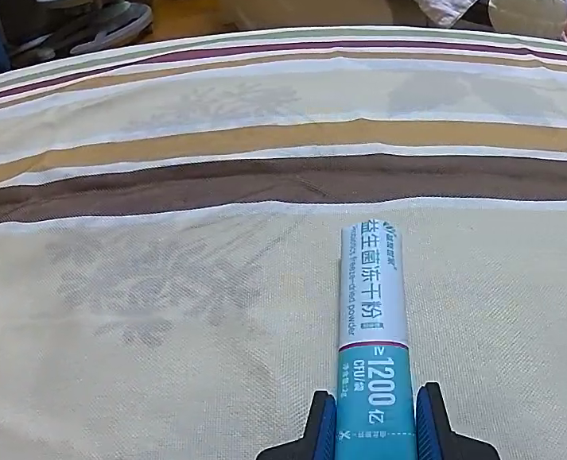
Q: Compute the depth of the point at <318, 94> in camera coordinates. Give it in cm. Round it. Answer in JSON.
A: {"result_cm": 24}
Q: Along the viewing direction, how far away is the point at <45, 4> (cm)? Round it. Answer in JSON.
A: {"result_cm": 174}
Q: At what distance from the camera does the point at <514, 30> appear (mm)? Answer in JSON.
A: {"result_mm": 460}
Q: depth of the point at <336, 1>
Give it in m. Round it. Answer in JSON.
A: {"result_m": 0.86}
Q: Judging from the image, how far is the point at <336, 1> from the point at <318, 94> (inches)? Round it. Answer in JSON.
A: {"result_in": 28}
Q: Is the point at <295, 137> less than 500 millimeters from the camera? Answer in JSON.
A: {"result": true}
